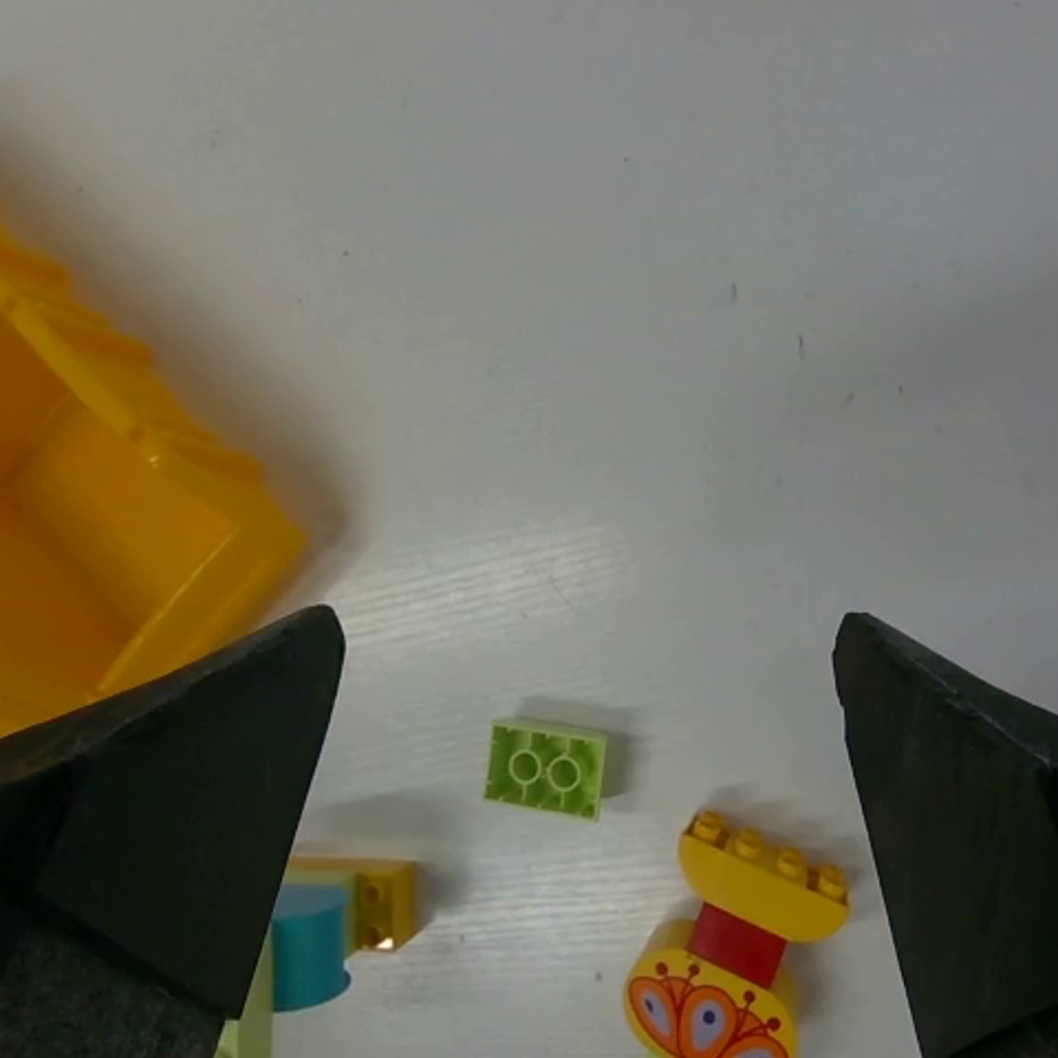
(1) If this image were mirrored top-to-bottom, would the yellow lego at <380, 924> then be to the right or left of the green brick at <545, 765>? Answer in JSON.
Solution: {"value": "left"}
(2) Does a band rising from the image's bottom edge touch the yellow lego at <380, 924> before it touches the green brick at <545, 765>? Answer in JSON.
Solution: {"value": "yes"}
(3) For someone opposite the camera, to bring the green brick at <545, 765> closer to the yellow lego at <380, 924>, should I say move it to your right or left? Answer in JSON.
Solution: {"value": "right"}
